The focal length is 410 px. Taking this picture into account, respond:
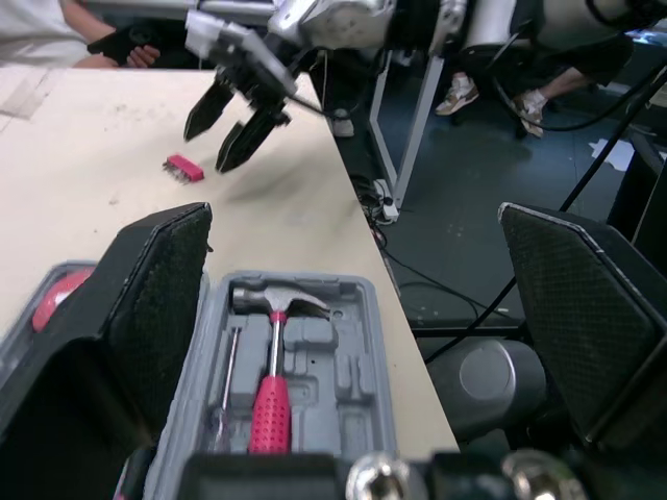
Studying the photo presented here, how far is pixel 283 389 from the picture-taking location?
260mm

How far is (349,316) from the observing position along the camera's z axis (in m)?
0.328

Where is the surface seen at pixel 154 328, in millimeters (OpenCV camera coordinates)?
(-29, 13, 67)

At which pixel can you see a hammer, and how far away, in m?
(273, 353), 0.281 m

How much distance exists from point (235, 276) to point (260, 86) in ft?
0.571

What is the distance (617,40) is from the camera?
0.976ft

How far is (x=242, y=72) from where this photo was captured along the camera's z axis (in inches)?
14.08

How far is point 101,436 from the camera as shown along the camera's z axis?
0.200 ft

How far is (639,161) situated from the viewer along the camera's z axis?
0.461 meters

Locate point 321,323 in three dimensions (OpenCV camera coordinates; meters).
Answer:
(-0.009, 0.054, 0.301)

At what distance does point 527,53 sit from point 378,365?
275 millimetres

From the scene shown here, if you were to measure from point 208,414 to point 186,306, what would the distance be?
196mm

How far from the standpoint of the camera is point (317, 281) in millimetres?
326

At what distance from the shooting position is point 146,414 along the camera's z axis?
0.066 meters

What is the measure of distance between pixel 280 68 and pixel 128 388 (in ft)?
1.158

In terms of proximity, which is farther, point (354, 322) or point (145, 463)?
point (354, 322)

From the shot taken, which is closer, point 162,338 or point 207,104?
point 162,338

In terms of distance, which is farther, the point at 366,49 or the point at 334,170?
the point at 334,170
